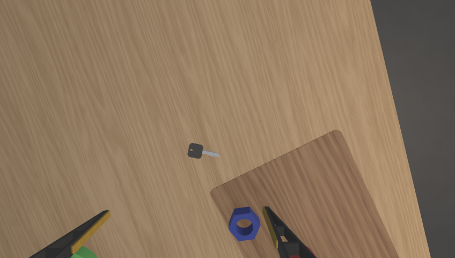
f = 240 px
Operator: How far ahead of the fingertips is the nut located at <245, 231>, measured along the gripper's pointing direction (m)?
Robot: Close to 0.173 metres.
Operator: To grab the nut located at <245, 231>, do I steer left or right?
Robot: Right for the nut located at <245, 231>.
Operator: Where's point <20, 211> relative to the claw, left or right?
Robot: Left, that's it.
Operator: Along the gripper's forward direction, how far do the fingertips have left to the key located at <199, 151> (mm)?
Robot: 182 millimetres more.
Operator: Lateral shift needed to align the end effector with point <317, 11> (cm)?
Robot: About 14.7 centimetres right.
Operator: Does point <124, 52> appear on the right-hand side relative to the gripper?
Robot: nope
